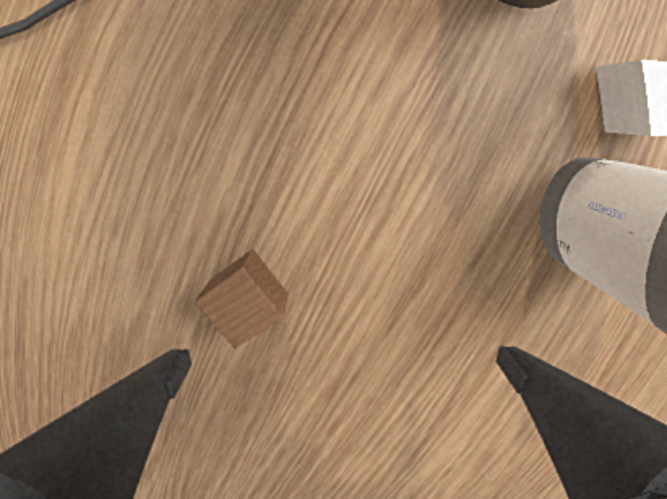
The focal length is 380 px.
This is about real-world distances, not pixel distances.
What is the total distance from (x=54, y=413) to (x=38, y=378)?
0.097 feet

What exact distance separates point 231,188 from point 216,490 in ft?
0.644

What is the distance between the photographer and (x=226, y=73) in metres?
0.143

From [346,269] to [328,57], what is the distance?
92 mm

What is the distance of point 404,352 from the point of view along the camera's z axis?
0.601 feet

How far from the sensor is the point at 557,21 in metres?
0.138

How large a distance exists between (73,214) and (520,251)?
21.7 centimetres

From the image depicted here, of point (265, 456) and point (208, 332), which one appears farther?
point (265, 456)

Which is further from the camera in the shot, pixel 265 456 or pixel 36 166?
pixel 265 456

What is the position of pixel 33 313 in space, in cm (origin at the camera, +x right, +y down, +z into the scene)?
(-17.2, 3.4, 17.0)

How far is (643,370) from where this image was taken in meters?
0.200

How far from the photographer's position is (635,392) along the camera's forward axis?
205 mm

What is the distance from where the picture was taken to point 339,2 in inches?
5.37

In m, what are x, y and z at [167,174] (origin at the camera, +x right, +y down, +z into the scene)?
(-0.072, -0.034, 0.154)

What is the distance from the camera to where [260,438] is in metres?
0.197

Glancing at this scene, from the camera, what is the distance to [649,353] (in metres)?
0.196
